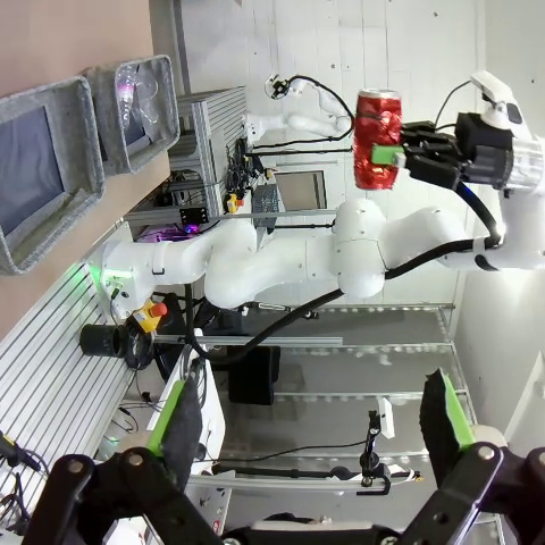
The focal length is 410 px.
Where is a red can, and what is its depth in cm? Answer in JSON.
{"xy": [378, 139], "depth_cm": 46.9}
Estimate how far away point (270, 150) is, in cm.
287.7
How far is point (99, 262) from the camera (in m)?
0.988
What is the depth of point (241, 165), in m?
2.454
